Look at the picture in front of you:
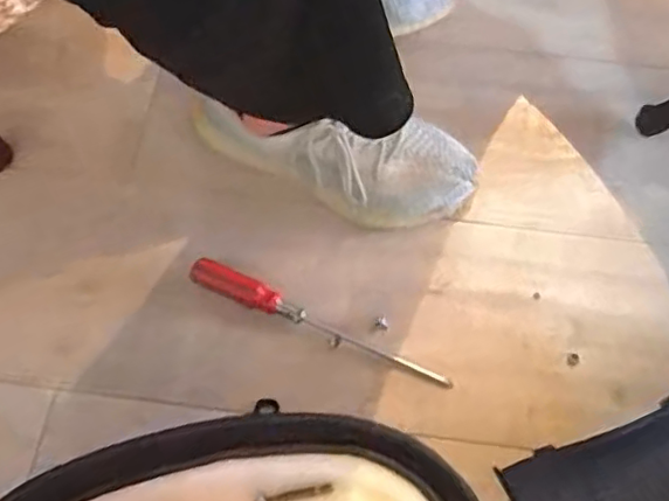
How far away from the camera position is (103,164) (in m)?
0.72

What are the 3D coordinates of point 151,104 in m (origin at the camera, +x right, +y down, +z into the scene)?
(-0.184, -0.152, 0.718)

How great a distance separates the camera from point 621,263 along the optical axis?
623mm

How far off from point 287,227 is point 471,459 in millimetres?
274

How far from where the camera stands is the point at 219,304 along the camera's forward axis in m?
0.67

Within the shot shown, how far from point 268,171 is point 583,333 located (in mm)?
331

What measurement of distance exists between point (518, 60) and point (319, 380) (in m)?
0.39

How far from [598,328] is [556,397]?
2.99 inches

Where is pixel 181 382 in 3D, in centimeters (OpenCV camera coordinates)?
(-13.3, 11.6, 65.1)

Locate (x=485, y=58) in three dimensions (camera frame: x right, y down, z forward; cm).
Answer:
(16.3, -20.6, 69.9)

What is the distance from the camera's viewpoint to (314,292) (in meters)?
0.66

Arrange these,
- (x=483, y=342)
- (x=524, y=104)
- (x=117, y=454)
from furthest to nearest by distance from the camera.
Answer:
(x=524, y=104)
(x=483, y=342)
(x=117, y=454)

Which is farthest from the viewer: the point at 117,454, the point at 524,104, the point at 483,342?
the point at 524,104

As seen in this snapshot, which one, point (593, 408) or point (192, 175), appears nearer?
point (593, 408)

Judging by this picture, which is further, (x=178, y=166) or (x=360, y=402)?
(x=178, y=166)

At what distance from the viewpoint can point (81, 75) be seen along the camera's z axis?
73.4 centimetres

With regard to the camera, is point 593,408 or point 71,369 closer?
point 593,408

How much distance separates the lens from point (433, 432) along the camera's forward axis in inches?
23.47

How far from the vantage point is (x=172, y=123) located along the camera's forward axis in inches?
27.91

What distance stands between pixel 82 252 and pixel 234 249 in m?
0.15

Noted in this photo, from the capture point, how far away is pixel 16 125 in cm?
74.0

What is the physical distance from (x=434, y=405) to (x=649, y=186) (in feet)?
1.00

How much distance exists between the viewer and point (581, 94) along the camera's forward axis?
2.223ft
